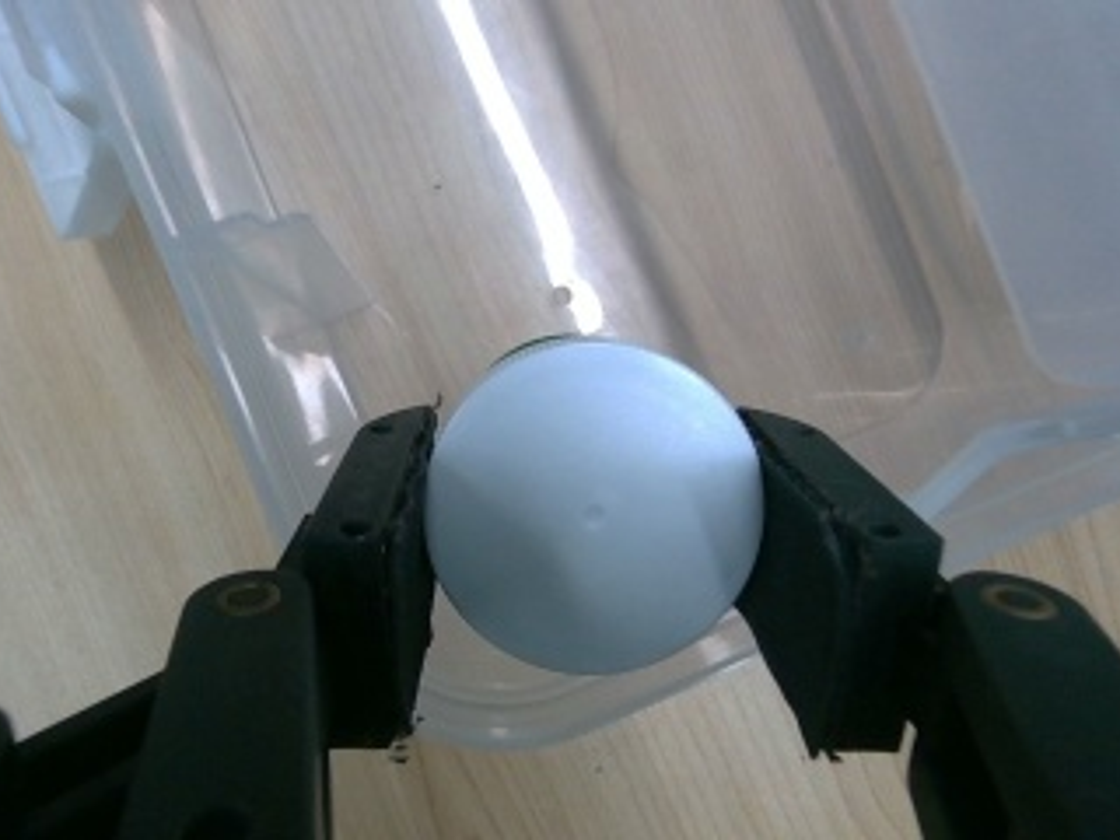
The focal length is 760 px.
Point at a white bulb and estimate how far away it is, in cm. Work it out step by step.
Location: (589, 505)
Endpoints: (595, 337), (595, 673)
Span in the image = 673 - 337 = 336 px
Actual span ≈ 3.9 cm
Depth = focal length · actual span / span in the image = 760 · 3.9 / 336 = 8.8 cm
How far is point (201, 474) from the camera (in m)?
0.221
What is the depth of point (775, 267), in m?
0.229
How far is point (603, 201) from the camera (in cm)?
22.6
